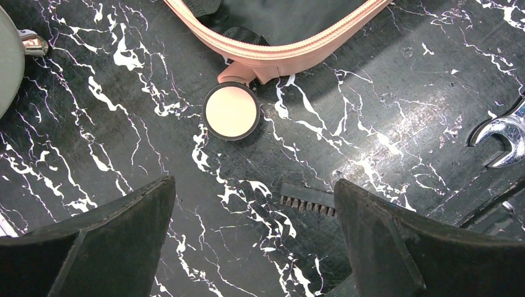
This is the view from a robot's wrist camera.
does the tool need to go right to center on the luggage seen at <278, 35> yes
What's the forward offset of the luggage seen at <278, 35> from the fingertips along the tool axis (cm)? 18.3 cm
